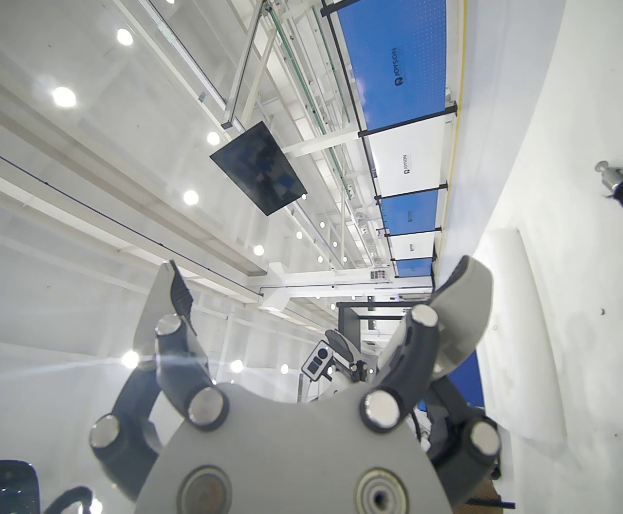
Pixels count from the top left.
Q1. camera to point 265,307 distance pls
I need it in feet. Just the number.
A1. 15.9

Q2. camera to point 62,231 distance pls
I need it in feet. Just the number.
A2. 7.9

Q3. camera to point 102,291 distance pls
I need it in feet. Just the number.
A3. 9.3

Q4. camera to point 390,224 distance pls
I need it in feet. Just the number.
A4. 15.4

